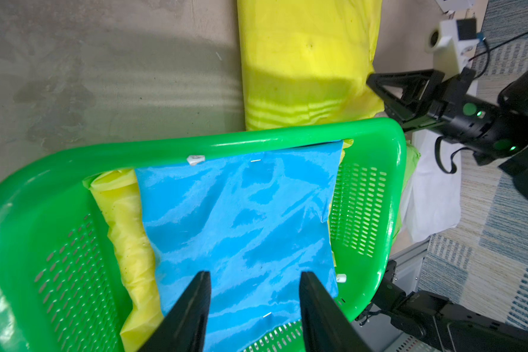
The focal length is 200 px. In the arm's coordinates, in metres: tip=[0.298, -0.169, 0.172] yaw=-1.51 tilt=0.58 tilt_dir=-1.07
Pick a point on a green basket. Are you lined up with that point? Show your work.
Green basket: at (56, 301)
Spot straight below the gripper: (202, 204)
Gap right in the picture ≈ -0.098 m
Gap up in the picture ≈ -0.035 m
Picture right, in the arm's axes = (cos(yaw), sin(yaw)) = (cos(-1.51), sin(-1.51)) = (0.061, -0.998)
Picture up, in the arm's axes = (-sin(yaw), cos(yaw)) = (0.998, 0.061)
Move = gap right · picture right + gap up · picture up = -0.098 · (0.061, -0.998) + (-0.035) · (0.998, 0.061) = (-0.041, 0.096) m
Goal = tip + move = (0.298, -0.169) + (-0.041, 0.096) = (0.257, -0.073) m
Length of the move = √((-0.041)² + 0.096²) = 0.104 m
Lined up (within 0.02 m)? 0.104 ≥ 0.02, so no
